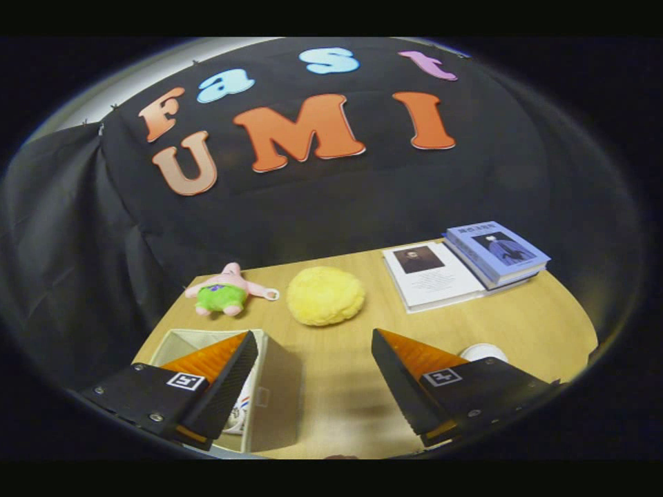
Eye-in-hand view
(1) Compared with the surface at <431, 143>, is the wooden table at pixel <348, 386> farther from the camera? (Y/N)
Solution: N
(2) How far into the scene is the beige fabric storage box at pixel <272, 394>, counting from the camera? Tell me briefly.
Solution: The beige fabric storage box at pixel <272, 394> lies at roughly 21.7 centimetres from the camera.
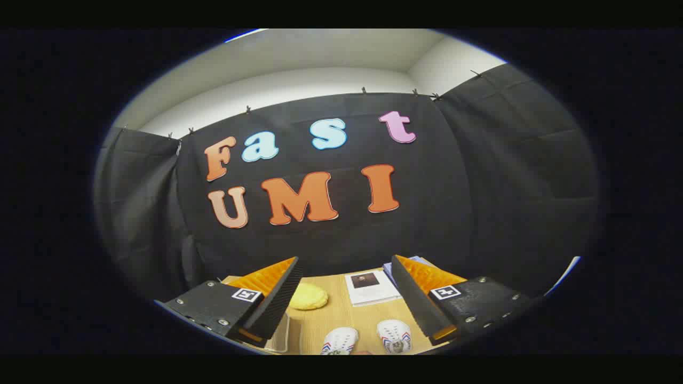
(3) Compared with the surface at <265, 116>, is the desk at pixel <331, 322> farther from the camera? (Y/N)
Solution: N
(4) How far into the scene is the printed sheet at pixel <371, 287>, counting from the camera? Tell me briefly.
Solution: The printed sheet at pixel <371, 287> lies at roughly 69.6 centimetres from the camera.
